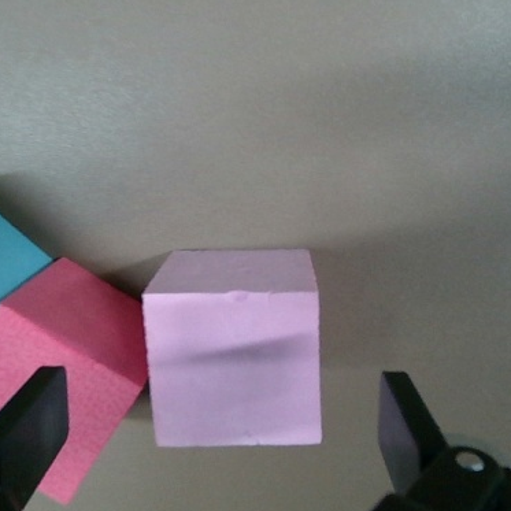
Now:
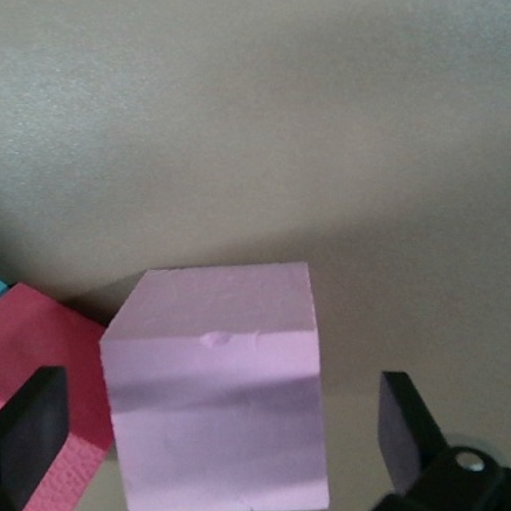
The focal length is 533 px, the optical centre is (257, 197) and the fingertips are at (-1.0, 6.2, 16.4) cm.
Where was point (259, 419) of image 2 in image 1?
[268, 364]
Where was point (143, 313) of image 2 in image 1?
[175, 277]
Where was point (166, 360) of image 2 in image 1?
[195, 312]
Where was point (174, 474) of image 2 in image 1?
[196, 410]
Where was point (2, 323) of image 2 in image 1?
[53, 286]
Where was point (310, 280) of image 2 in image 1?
[311, 260]
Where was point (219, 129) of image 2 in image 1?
[241, 135]
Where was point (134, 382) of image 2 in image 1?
[168, 329]
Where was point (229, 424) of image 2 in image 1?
[243, 368]
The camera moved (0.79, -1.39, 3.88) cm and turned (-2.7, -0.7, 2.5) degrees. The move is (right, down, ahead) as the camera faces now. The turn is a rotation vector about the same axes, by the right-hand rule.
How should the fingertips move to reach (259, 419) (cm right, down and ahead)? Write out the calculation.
Match in image 1: (268, 364)
Lens distortion: small
Corrected for the turn = (268, 364) rotated by (2.7, 0.7, -2.5) degrees = (281, 336)
Shift in y = 336 - 419 = -83 px
Pixels from centre = 336 - 197 = 139 px
Depth = (focal length · move down - pixels from centre · move ahead) / shift = (533 · (-1.39) - 139 · 3.88) / (-83) = (-740.87 - 539.32) / (-83) = -1280.19 / (-83) = 15.4 cm
Right of the camera = (x - centre x) · depth / focal length = (259 - 257) · 15.4 / 533 = 0.1 cm
Down from the camera = (y - centre y) · depth / focal length = (419 - 197) · 15.4 / 533 = 6.4 cm
Offset = (right, down, depth) - fingertips = (0.1, 6.4, 15.4) - (-1.0, 6.2, 16.4) = (1.1, 0.2, -1.0) cm
Is that point where the fingertips would close? yes
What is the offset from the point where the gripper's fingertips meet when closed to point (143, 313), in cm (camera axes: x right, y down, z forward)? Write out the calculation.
Match in image 1: (175, 277)
Lens distortion: small
Corrected for the turn = (175, 277) rotated by (2.7, 0.7, -2.5) degrees = (185, 255)
Shift in y = 255 - 313 = -58 px
Pixels from centre = 255 - 197 = 58 px
Depth = (focal length · move down - pixels from centre · move ahead) / shift = (533 · (-1.39) - 58 · 3.88) / (-58) = (-740.87 - 225.04) / (-58) = -965.91 / (-58) = 16.7 cm
Right of the camera = (x - centre x) · depth / focal length = (143 - 257) · 16.7 / 533 = -3.6 cm
Down from the camera = (y - centre y) · depth / focal length = (313 - 197) · 16.7 / 533 = 3.6 cm
Offset = (right, down, depth) - fingertips = (-3.6, 3.6, 16.7) - (-1.0, 6.2, 16.4) = (-2.6, -2.6, 0.3) cm
Is that point where the fingertips would close? no
